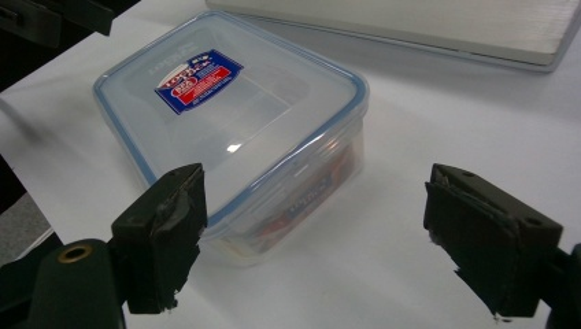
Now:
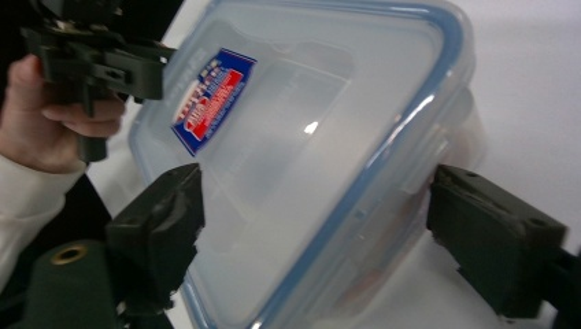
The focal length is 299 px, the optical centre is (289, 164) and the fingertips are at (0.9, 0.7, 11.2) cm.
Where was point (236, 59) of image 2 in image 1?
[226, 61]
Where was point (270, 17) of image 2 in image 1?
[256, 41]
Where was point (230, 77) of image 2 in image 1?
[219, 71]
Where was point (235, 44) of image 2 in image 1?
[224, 50]
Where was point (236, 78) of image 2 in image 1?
[224, 73]
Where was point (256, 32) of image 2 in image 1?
[243, 47]
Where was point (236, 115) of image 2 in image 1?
[219, 97]
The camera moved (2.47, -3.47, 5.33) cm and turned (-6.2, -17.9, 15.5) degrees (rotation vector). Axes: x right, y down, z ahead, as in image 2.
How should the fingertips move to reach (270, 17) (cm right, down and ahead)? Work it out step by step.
Same point in image 1: (256, 41)
Lens distortion: small
Corrected for the turn = (256, 41) rotated by (6.2, 17.9, -15.5) degrees = (312, 3)
Shift in x = 312 - 270 = 42 px
Pixels from centre = 312 - 289 = 23 px
Depth = (focal length * move right - pixels from centre * move ahead) / shift = (299 * 2.47 - 23 * 5.33) / 42 = (738.53 - 122.59) / 42 = 615.94 / 42 = 14.7 cm
Right of the camera = (x - centre x) * depth / focal length = (270 - 289) * 14.7 / 299 = -0.9 cm
Down from the camera = (y - centre y) * depth / focal length = (17 - 164) * 14.7 / 299 = -7.2 cm
Offset = (right, down, depth) - fingertips = (-0.9, -7.2, 14.7) - (0.9, 0.7, 11.2) = (-1.8, -7.9, 3.5) cm
Between the fingers? no
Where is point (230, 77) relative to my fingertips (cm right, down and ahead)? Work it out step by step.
Same point in image 1: (219, 71)
Lens distortion: small
Corrected for the turn = (219, 71) rotated by (6.2, 17.9, -15.5) degrees = (285, 48)
Shift in x = 285 - 230 = 55 px
Pixels from centre = 285 - 289 = -4 px
Depth = (focal length * move right - pixels from centre * move ahead) / shift = (299 * 2.47 - (-4) * 5.33) / 55 = (738.53 - (-21.32)) / 55 = 759.85 / 55 = 13.8 cm
Right of the camera = (x - centre x) * depth / focal length = (230 - 289) * 13.8 / 299 = -2.7 cm
Down from the camera = (y - centre y) * depth / focal length = (77 - 164) * 13.8 / 299 = -4.0 cm
Offset = (right, down, depth) - fingertips = (-2.7, -4.0, 13.8) - (0.9, 0.7, 11.2) = (-3.6, -4.7, 2.6) cm
Between the fingers? no
